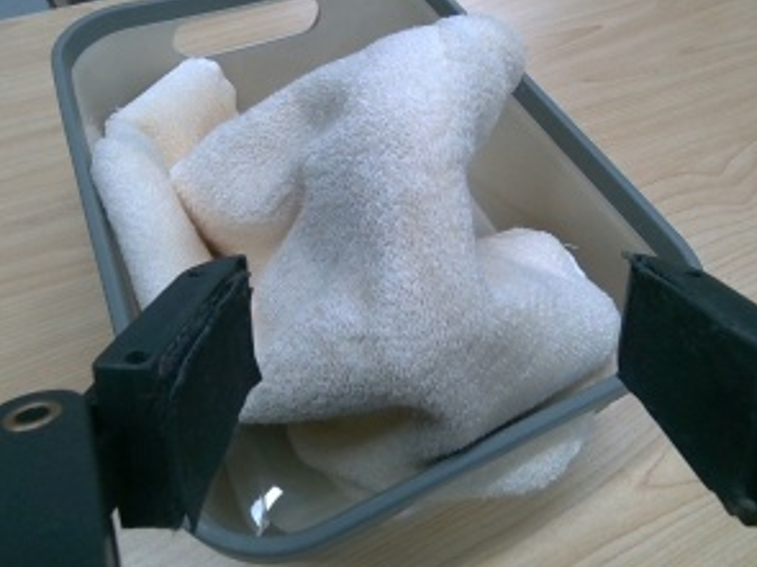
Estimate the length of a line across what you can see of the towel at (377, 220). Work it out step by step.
Physical span ≈ 12.7 cm
Edges: (323, 67), (458, 447)
Span in pixels = sqrt((458 - 323)^2 + (447 - 67)^2) = 403 px
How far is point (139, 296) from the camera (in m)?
0.189
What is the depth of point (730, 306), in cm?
7.9
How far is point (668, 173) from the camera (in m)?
0.351
